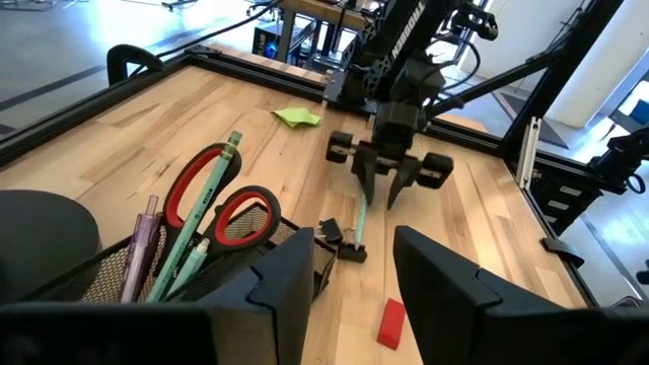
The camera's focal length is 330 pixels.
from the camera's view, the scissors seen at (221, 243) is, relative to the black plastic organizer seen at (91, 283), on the right.
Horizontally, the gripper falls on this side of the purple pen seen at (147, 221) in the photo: right
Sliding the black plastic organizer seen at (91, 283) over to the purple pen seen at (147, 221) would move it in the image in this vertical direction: up.
